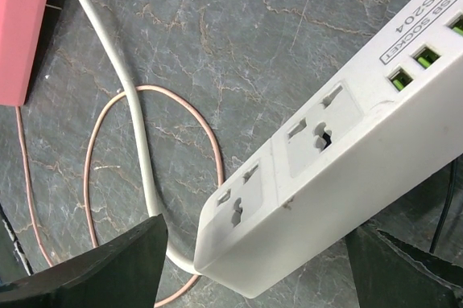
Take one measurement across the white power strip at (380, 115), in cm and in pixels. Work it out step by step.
Physical size ≈ 5.1 cm
Opposite edges: (345, 65), (423, 178)
Size in the image = sqrt((423 - 345)^2 + (178 - 65)^2) = 137 px
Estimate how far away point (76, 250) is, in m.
0.297
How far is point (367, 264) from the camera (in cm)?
12.0
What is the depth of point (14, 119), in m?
0.347
